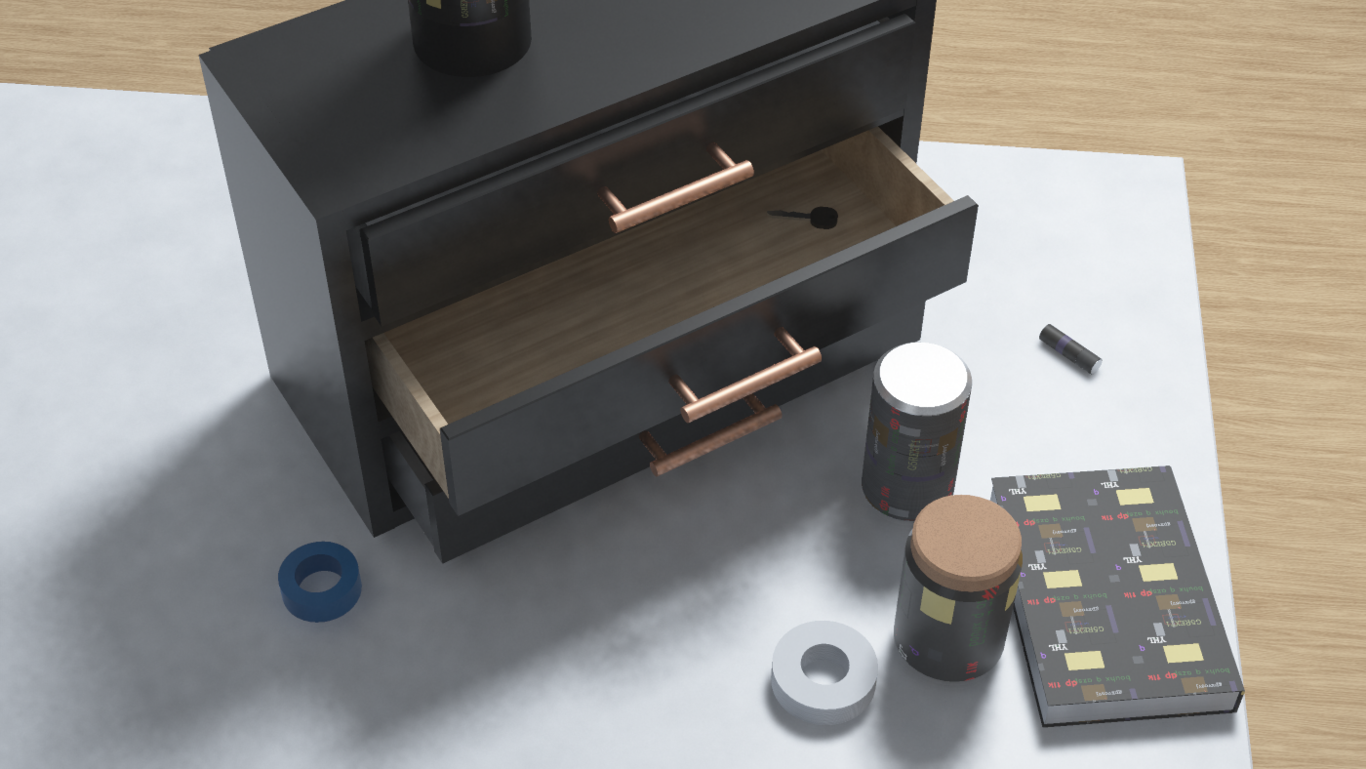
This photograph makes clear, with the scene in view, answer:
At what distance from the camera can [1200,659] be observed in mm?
1296

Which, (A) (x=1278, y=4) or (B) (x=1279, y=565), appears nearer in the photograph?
(B) (x=1279, y=565)

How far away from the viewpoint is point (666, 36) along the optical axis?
1281 millimetres

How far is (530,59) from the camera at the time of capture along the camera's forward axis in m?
1.265

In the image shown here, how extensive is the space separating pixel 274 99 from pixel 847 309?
15.76 inches

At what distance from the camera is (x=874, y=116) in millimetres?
1366

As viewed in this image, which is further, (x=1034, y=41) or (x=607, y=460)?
(x=1034, y=41)

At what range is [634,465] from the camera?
1400 millimetres

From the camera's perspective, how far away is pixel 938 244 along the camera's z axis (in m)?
1.351

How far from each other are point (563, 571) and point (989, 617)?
0.300m

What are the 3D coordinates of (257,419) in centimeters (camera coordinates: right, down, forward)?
(-31.3, 2.5, 146.5)

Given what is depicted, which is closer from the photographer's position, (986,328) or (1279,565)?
(986,328)

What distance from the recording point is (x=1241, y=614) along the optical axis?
238.5 cm

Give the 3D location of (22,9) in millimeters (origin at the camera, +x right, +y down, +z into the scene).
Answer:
(-1045, -594, 3153)

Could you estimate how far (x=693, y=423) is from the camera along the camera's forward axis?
140.5 centimetres

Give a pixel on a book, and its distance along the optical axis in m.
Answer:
[1115, 599], 1.327 m

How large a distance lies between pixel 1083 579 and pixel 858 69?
1.223 ft

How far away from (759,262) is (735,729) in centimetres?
33.4
